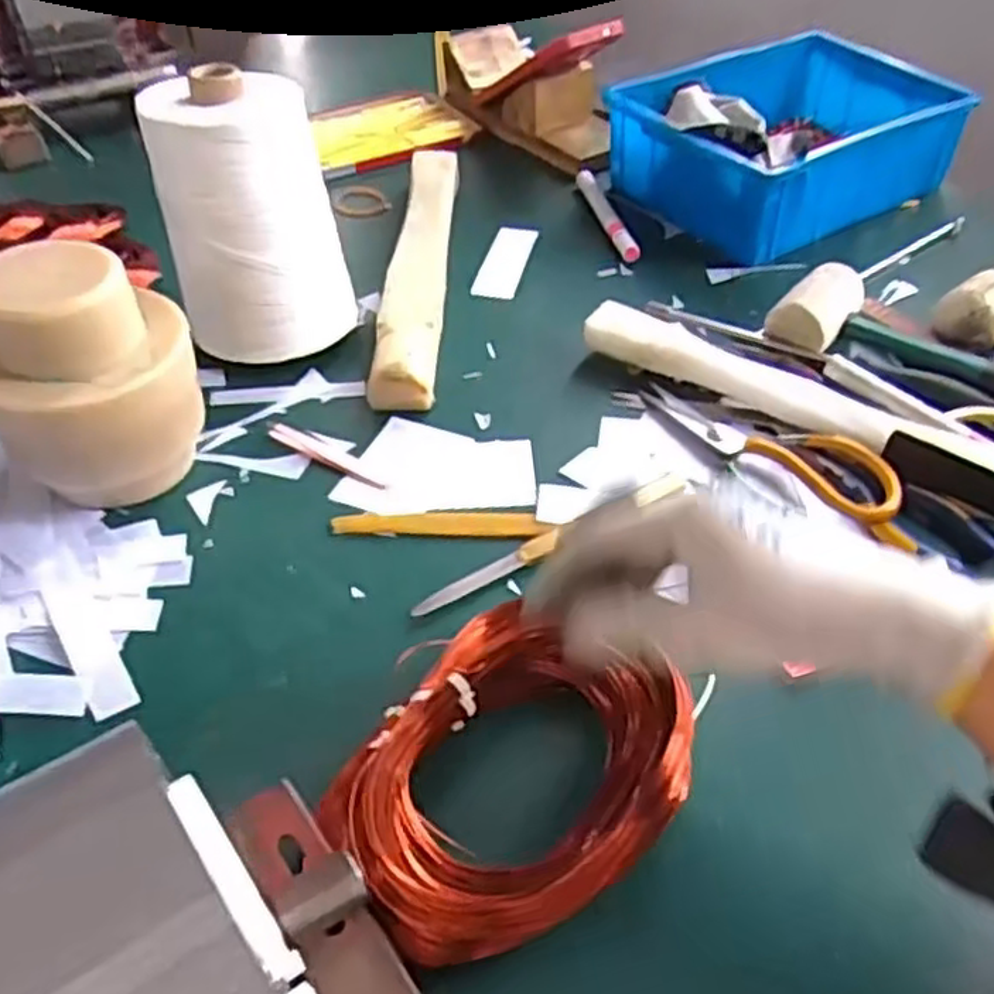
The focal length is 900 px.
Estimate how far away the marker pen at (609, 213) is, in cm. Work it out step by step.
Edge pixels: (580, 170), (635, 263)
Real size across the line of sight: about 9.3 cm
Size in the image = sqrt((635 - 580)^2 + (263 - 170)^2) = 108 px
Depth = focal length * real size / size in the image = 900 * 9.3 / 108 = 77.5 cm
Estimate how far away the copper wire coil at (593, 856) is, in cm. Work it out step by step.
Edge pixels: (662, 665), (406, 960)
Real size across the line of sight: about 17.1 cm
Size in the image = sqrt((662 - 406)^2 + (960 - 665)^2) = 391 px
Depth = focal length * real size / size in the image = 900 * 17.1 / 391 = 39.4 cm
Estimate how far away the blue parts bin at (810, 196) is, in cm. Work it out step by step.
Edge pixels: (620, 193), (975, 94)
Real size across the line of sight: about 33.8 cm
Size in the image = sqrt((975 - 620)^2 + (193 - 94)^2) = 369 px
Depth = focal length * real size / size in the image = 900 * 33.8 / 369 = 82.4 cm
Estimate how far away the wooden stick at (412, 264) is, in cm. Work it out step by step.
Edge pixels: (432, 149), (397, 412)
Real size across the line of sight: about 20.2 cm
Size in the image = sqrt((432 - 397)^2 + (412 - 149)^2) = 265 px
Depth = focal length * real size / size in the image = 900 * 20.2 / 265 = 68.6 cm
